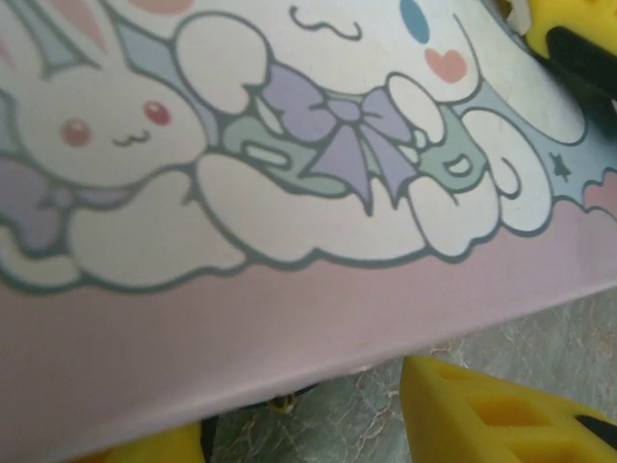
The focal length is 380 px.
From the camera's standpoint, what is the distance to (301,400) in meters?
0.109

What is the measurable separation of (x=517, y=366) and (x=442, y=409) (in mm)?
116

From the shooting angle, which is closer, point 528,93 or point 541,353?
point 528,93

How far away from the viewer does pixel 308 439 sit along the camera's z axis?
107 millimetres

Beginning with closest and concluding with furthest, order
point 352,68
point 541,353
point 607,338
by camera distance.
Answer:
point 352,68, point 541,353, point 607,338

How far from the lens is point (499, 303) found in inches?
1.94

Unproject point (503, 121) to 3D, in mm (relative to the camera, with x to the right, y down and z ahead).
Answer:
(32, -18, 62)

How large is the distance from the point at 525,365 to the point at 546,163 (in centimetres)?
13.1

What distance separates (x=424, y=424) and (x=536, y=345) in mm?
123

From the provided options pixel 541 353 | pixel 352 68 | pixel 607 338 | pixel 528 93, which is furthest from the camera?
pixel 607 338

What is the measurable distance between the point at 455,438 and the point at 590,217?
0.149 ft

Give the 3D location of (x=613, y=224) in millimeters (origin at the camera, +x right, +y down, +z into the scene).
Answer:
(58, -1, 72)

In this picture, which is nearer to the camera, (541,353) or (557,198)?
(557,198)

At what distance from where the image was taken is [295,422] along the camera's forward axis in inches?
4.20

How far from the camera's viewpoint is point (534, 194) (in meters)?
0.061

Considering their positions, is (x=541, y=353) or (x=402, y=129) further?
(x=541, y=353)

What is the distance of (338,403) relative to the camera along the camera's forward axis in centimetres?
11.5

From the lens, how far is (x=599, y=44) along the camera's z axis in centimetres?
6.8

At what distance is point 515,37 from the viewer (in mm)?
74

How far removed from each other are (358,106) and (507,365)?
0.499 ft

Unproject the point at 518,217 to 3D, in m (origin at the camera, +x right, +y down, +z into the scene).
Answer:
(0.031, -0.002, 0.057)

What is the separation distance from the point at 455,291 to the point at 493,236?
0.012 m

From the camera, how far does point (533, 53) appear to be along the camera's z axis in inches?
3.00
